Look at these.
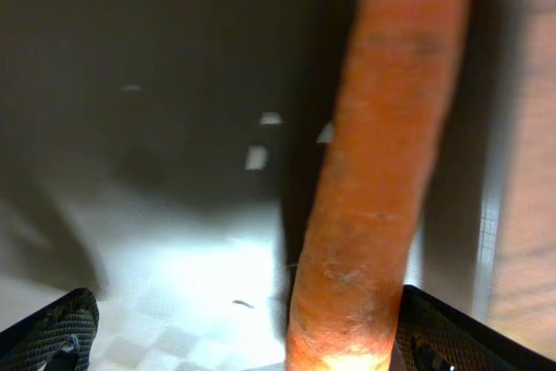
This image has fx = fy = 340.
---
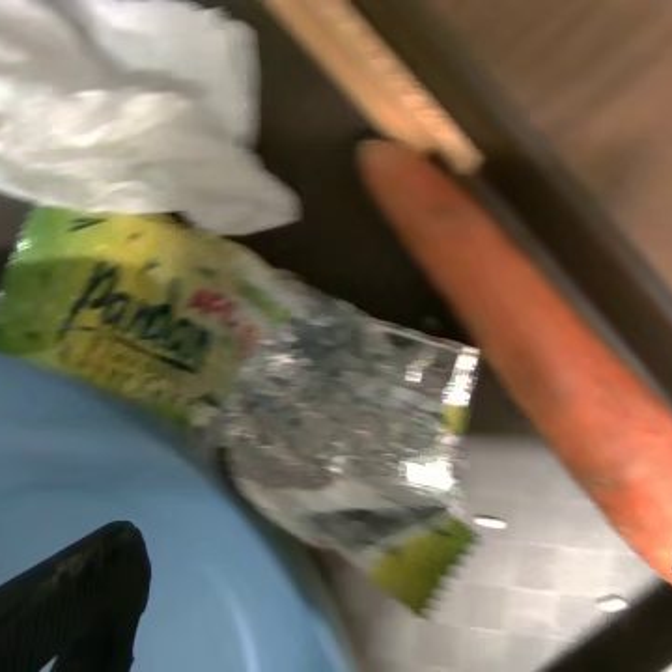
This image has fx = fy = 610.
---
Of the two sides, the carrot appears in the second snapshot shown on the right.
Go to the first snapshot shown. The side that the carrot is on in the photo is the right.
